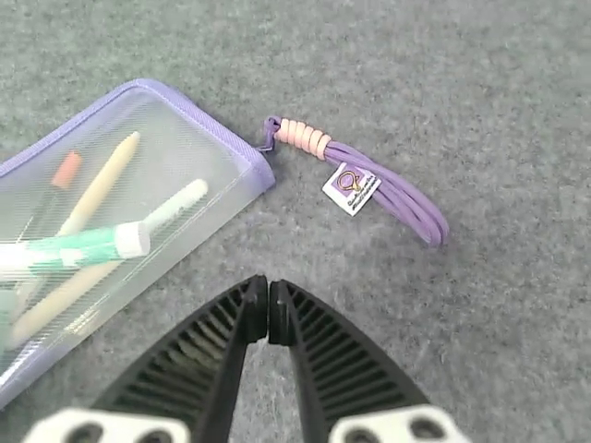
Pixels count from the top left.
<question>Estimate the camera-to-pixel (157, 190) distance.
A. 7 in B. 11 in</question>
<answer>B. 11 in</answer>
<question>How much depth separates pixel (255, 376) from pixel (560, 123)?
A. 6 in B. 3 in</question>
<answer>B. 3 in</answer>
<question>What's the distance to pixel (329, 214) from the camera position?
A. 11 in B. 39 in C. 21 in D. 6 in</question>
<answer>A. 11 in</answer>
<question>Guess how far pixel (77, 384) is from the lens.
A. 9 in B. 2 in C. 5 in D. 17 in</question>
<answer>A. 9 in</answer>
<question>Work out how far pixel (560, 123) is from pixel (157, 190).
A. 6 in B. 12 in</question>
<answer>B. 12 in</answer>
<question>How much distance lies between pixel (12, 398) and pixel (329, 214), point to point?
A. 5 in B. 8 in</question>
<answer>B. 8 in</answer>
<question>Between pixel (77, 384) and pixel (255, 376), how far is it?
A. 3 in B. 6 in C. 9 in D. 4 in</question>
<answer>D. 4 in</answer>
